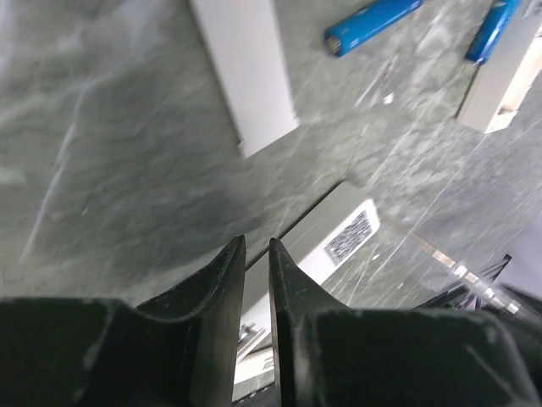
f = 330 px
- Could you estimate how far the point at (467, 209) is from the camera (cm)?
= 33.8
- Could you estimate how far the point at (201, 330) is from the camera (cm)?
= 5.8
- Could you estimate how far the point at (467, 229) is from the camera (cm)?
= 37.9
